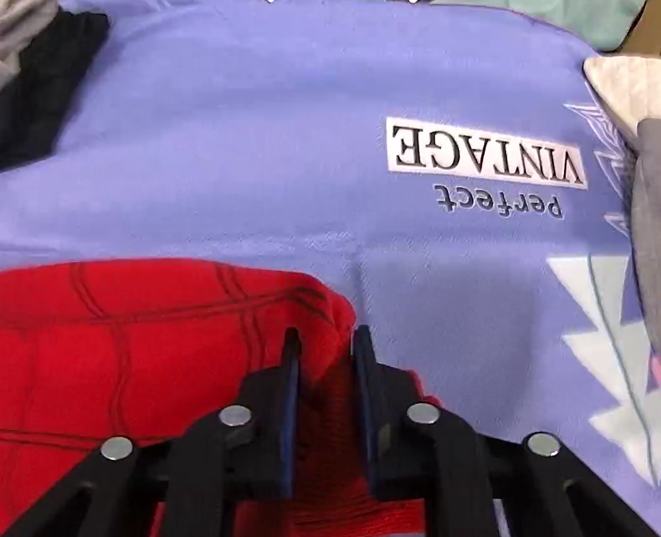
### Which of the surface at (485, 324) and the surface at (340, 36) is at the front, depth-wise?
The surface at (485, 324)

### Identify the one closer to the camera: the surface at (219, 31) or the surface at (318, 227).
The surface at (318, 227)

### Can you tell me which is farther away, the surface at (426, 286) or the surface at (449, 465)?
The surface at (426, 286)

